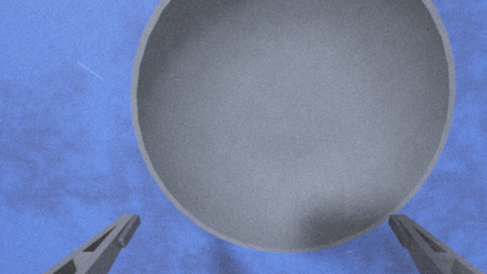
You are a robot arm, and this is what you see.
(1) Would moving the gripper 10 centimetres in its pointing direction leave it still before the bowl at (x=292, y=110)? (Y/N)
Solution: N
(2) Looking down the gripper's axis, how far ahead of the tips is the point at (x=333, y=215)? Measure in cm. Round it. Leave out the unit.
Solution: 5
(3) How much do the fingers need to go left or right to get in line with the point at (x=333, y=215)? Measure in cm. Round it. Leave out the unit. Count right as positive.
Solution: +4
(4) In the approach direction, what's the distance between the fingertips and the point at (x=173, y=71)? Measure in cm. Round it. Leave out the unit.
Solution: 6
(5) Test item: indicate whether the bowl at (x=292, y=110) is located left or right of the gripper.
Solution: right
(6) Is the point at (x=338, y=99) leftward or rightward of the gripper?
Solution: right
